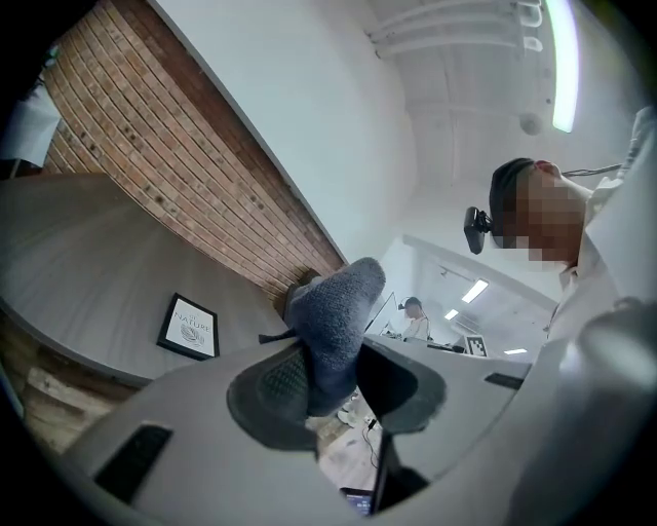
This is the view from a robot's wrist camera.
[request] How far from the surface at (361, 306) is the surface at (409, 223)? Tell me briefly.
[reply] 1.94 metres
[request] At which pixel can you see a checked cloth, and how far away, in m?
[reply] I don't see the checked cloth anywhere in the frame.
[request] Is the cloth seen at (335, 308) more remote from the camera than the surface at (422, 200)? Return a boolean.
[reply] False
